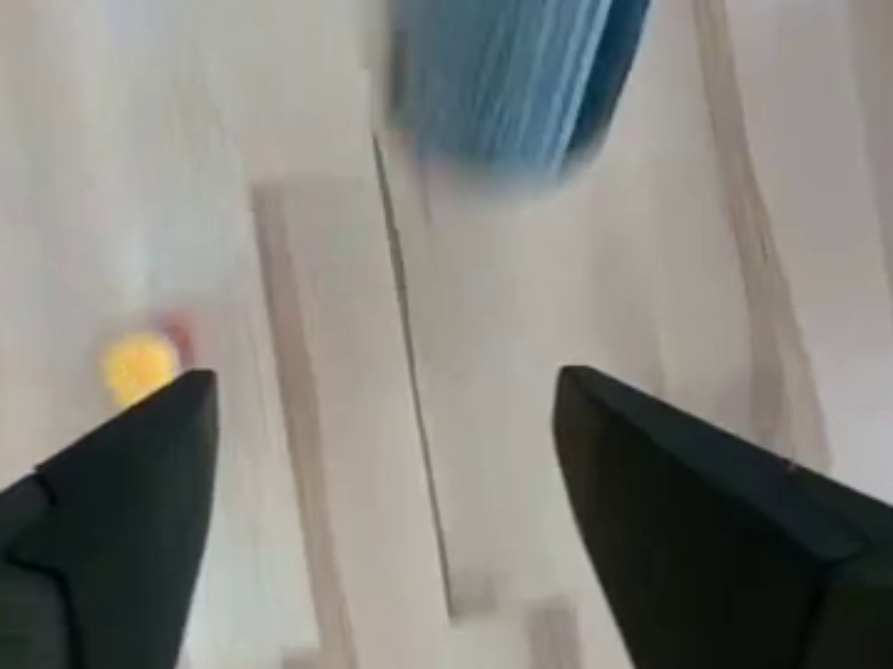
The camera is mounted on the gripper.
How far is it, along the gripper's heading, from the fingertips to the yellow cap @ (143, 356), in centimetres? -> That'd be 8.7cm.
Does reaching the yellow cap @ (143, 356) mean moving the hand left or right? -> Looks like left.
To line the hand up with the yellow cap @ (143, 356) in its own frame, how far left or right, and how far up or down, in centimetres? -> The gripper should go 5.7cm to the left and 3.5cm down.
